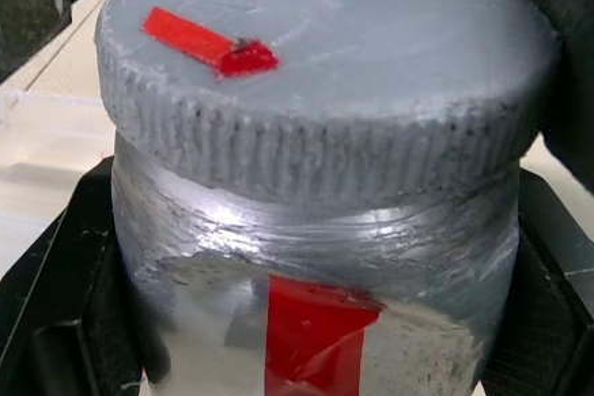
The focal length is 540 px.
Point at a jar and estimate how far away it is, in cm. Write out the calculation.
Position in the image: (321, 338)
Edge pixels: (114, 195), (515, 195)
Size in pixels = 515 - 114 = 401 px
Physical size ≈ 4.6 cm
Depth = focal length × physical size / size in pixels = 540 × 4.6 / 401 = 6.2 cm
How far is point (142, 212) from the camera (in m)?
0.06
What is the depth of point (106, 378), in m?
0.07
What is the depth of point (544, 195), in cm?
7.1
